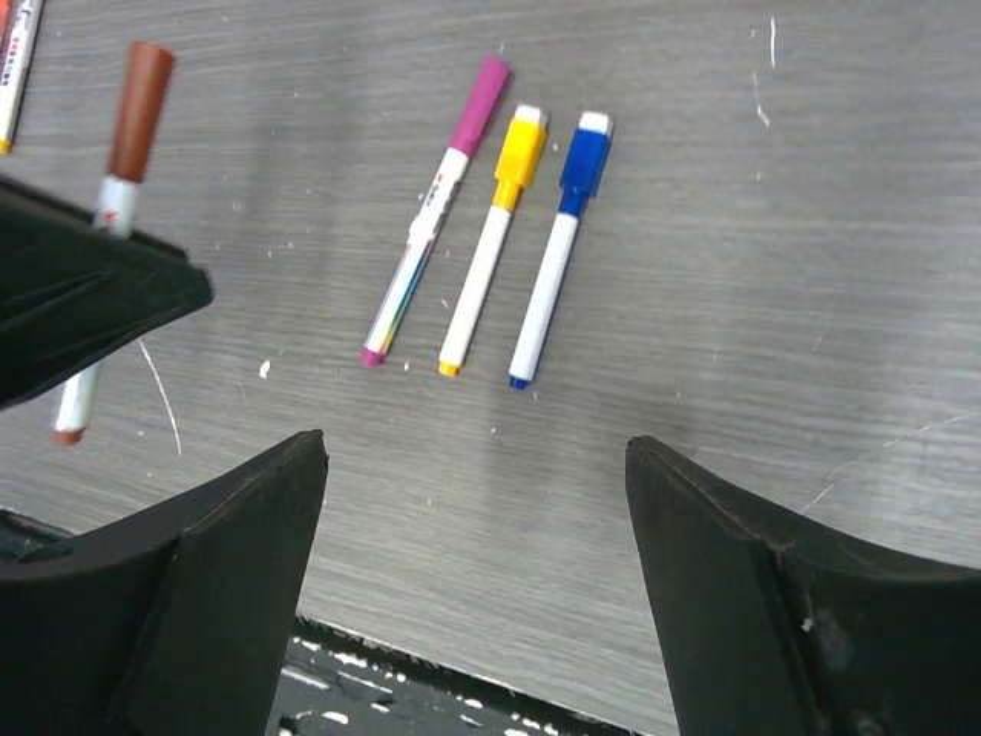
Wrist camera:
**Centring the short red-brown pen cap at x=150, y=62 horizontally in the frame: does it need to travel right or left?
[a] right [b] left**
[a]

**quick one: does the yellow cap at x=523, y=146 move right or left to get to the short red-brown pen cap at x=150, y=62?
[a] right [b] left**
[b]

